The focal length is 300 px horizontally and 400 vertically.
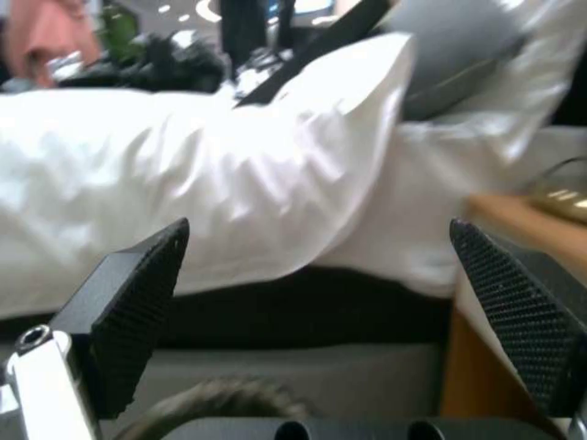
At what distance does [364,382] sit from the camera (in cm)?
60.8

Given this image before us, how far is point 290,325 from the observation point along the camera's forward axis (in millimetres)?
586

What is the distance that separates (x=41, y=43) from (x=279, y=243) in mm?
1586

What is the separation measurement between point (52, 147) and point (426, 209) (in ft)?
2.124

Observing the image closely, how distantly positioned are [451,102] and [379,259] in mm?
256

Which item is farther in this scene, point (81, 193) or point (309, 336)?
point (309, 336)

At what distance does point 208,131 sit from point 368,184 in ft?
0.900

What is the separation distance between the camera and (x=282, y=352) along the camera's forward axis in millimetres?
593

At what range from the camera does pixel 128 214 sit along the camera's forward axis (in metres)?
0.499

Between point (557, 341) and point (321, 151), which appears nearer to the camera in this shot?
point (557, 341)

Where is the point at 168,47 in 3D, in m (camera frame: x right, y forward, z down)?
(-0.439, 1.038, -0.450)

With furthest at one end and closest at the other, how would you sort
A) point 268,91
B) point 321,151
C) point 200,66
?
point 200,66, point 268,91, point 321,151

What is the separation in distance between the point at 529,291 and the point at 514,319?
1.0 centimetres

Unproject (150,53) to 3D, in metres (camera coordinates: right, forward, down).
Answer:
(-0.491, 1.012, -0.425)

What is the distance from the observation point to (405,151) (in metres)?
0.529

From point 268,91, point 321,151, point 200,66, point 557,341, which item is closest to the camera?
point 557,341

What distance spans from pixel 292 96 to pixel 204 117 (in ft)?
0.517

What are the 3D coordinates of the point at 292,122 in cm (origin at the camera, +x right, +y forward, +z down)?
(-0.2, 48.4, -11.8)

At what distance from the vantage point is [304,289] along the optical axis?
567 mm

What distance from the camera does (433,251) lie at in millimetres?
555

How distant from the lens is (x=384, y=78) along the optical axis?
41.9cm

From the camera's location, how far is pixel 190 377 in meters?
0.563
